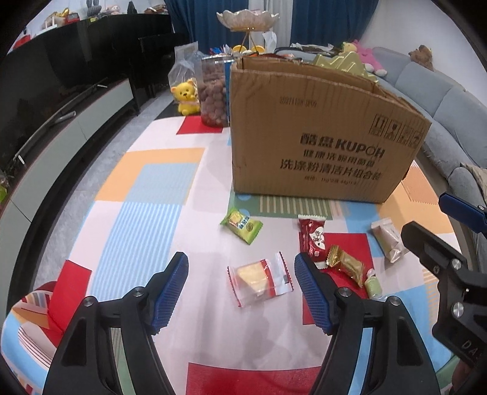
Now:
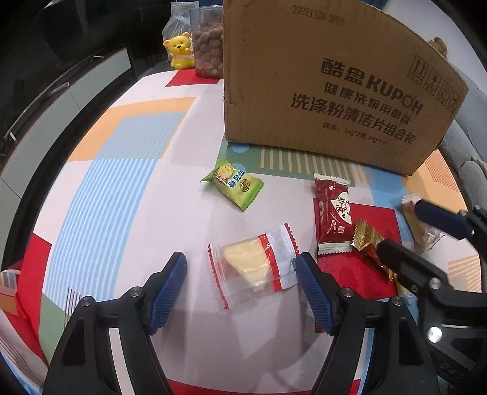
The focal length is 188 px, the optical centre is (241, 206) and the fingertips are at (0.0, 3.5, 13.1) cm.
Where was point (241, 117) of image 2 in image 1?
[245, 176]
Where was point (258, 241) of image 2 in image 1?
[260, 264]
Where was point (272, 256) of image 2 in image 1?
[269, 273]
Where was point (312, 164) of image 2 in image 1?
[299, 205]
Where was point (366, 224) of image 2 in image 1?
[339, 248]
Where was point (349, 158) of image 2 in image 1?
[329, 197]
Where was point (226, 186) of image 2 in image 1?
[237, 228]
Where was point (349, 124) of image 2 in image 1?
[324, 174]
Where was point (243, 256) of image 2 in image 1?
[250, 273]
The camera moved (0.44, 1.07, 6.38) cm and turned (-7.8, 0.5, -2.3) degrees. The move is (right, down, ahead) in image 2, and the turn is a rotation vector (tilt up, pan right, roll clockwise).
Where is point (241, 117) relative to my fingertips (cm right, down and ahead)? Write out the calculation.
In image 1: (245, 176)
Lens distortion: too large to triangulate
Depth ~ 14.1 cm
Right of the camera ~ 0.0 cm
Down from the camera ~ -7.3 cm
Offset = (right, down, depth) - fingertips = (0.0, -7.3, 14.1) - (0.0, 3.5, 13.1) = (0.0, -10.8, 1.0) cm
Between the fingers? no
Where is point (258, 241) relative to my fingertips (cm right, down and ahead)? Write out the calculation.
In image 1: (260, 264)
Lens distortion: small
Without the rotation = (260, 264) rotated by (7.8, -0.5, 2.3) degrees = (256, 238)
Disparity in y = 238 - 241 = -3 px, too small to triangulate
Depth ~ 11.7 cm
Right of the camera = (x - centre x) * depth / focal length = (258 - 241) * 11.7 / 188 = 1.1 cm
Down from the camera = (y - centre y) * depth / focal length = (241 - 206) * 11.7 / 188 = 2.2 cm
Offset = (right, down, depth) - fingertips = (1.1, 2.2, 11.7) - (0.0, 3.5, 13.1) = (1.1, -1.3, -1.4) cm
Between the fingers? maybe
